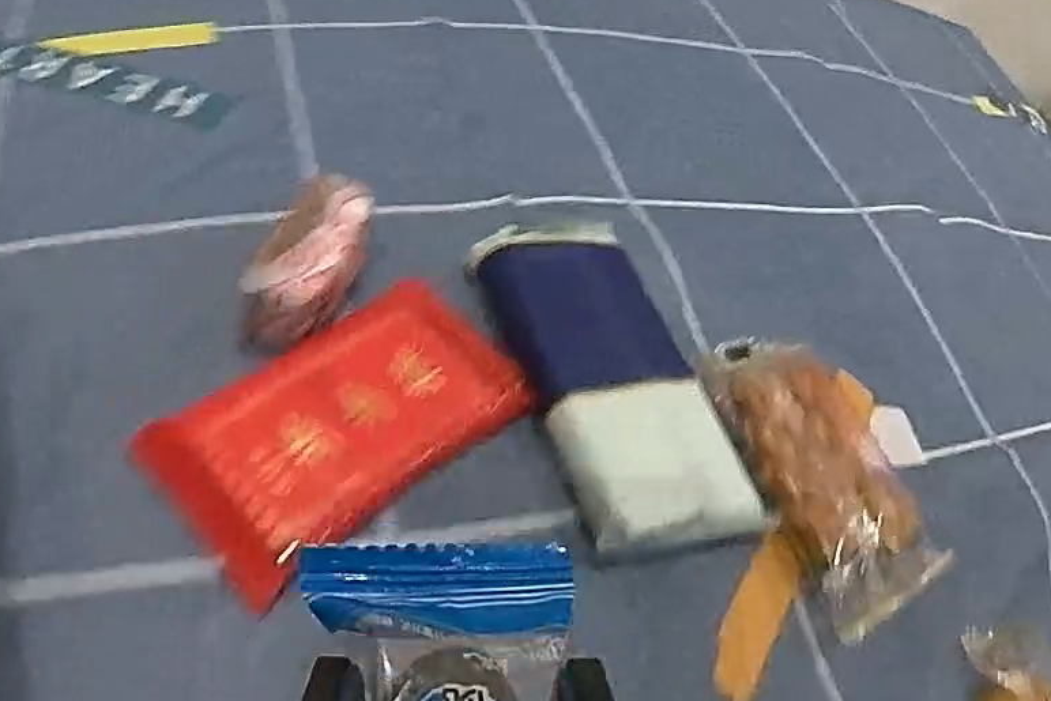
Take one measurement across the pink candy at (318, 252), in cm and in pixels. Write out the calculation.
True size ≈ 6.2 cm
Edge pixels: (253, 351), (364, 185)
Size in pixels = sqrt((364 - 253)^2 + (351 - 185)^2) = 200 px
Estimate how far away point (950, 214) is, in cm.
37.0
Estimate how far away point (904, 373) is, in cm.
30.2
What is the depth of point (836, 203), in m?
0.347
